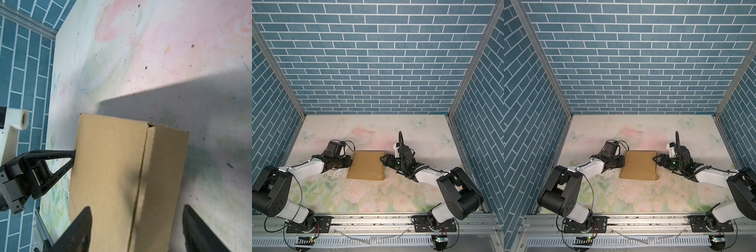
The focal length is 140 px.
In the plane perpendicular to the gripper's axis, the tool must move to align with the lid at (111, 163) by 2.1 centimetres left and 0.2 centimetres up.
Along the camera's viewing axis, the lid at (111, 163) is 13.4 centimetres out.
